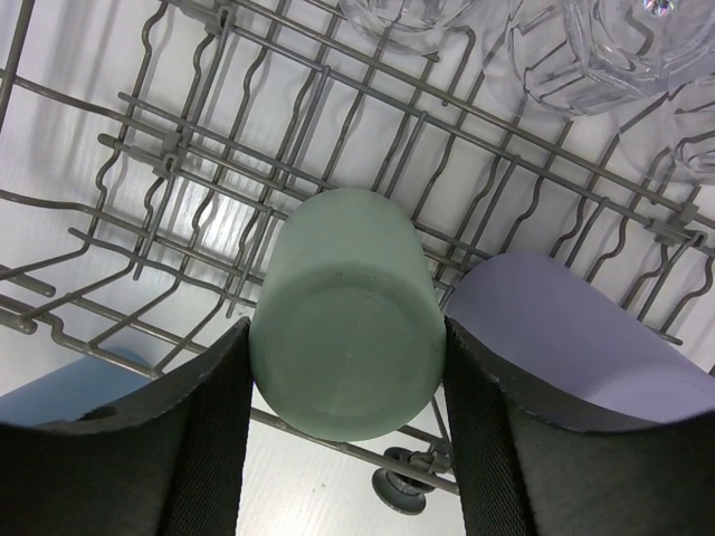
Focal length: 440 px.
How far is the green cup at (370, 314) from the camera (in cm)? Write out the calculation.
True size ≈ 5.6 cm
Edge pixels: (254, 314), (442, 314)
Apparent size = 442 − 254 = 188 px
Depth = focal length × true size ÷ apparent size = 440 × 5.6 ÷ 188 = 13.1 cm
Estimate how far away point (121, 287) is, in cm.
27.1
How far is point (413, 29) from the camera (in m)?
0.207
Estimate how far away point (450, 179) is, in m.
0.256
